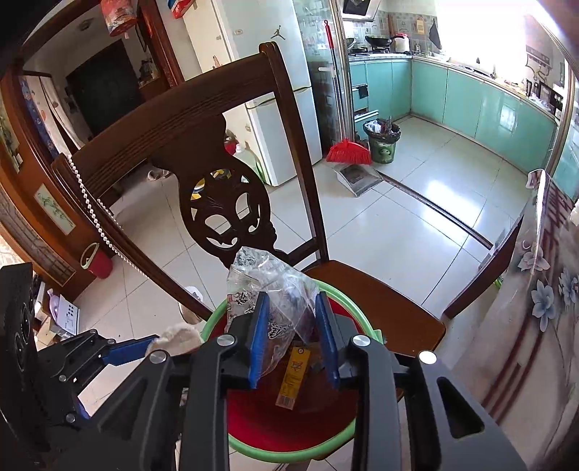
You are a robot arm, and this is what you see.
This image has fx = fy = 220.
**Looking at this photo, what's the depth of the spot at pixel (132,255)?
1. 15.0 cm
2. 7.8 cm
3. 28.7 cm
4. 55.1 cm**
3

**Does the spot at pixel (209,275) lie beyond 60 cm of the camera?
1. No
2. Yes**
2

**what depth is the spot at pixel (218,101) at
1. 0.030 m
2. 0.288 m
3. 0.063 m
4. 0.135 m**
2

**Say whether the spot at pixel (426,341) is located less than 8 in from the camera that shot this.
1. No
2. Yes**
1

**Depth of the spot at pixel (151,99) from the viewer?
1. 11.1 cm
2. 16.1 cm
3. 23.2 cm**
3

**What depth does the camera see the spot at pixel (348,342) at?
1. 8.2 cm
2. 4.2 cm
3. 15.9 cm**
1

